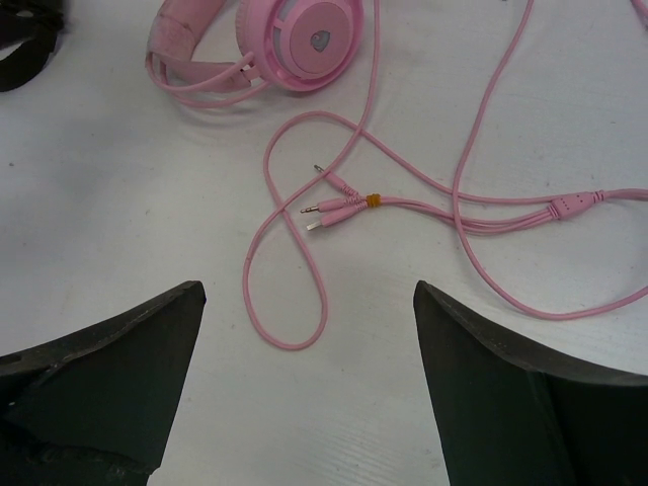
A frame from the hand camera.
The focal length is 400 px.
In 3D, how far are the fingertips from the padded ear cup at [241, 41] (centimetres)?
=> Approximately 25.0 centimetres.
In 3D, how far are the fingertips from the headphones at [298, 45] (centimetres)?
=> Approximately 23.3 centimetres.
